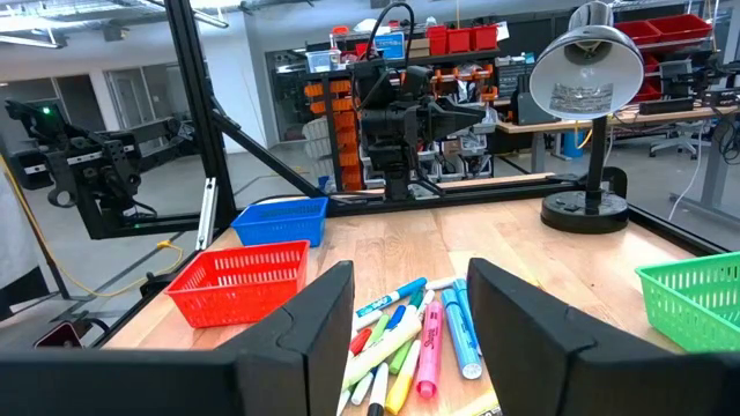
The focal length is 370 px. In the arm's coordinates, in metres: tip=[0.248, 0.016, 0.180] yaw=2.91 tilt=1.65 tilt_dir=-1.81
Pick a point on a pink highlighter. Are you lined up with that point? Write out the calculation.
Pink highlighter: pixel (428, 376)
Spot straight below the gripper: below the image
Gap right in the image ≈ 0.015 m
Gap up in the image ≈ 0.157 m
Image right, in the arm's axes = (cos(yaw), sin(yaw)) = (cos(2.91), sin(2.91)) = (-0.973, 0.230)
Image up, in the arm's axes = (-sin(yaw), cos(yaw)) = (-0.230, -0.973)
Move = gap right * image right + gap up * image up = 0.015 * (-0.973, 0.230) + 0.157 * (-0.230, -0.973) = (-0.051, -0.149) m
Target = tip + move = (0.248, 0.016) + (-0.051, -0.149) = (0.197, -0.133) m
Length of the move = sqrt((-0.051)^2 + (-0.149)^2) = 0.157 m
Lined up (within 0.02 m)? 0.157 >= 0.02, so no
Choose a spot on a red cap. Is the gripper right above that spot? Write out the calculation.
Red cap: pixel (359, 346)
Spot straight below the gripper: below the image
Gap right in the image ≈ -0.045 m
Gap up in the image ≈ 0.213 m
Image right, in the arm's axes = (cos(yaw), sin(yaw)) = (cos(2.91), sin(2.91)) = (-0.973, 0.230)
Image up, in the arm's axes = (-sin(yaw), cos(yaw)) = (-0.230, -0.973)
Move = gap right * image right + gap up * image up = -0.045 * (-0.973, 0.230) + 0.213 * (-0.230, -0.973) = (-0.005, -0.218) m
Target = tip + move = (0.248, 0.016) + (-0.005, -0.218) = (0.243, -0.202) m
Length of the move = sqrt((-0.005)^2 + (-0.218)^2) = 0.218 m
Lined up (within 0.02 m)? 0.218 >= 0.02, so no
